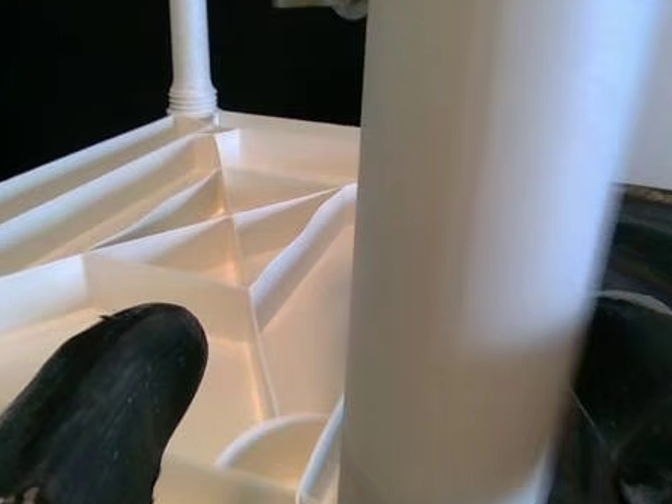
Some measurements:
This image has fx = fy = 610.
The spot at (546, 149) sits 7 centimetres from the camera.
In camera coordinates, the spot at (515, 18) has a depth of 6 centimetres.
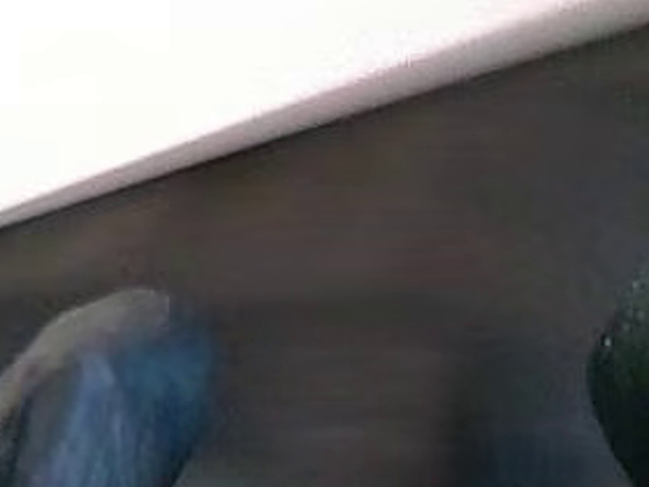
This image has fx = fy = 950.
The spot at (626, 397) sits 9 centimetres from the camera.
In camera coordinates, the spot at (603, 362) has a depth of 9 centimetres.
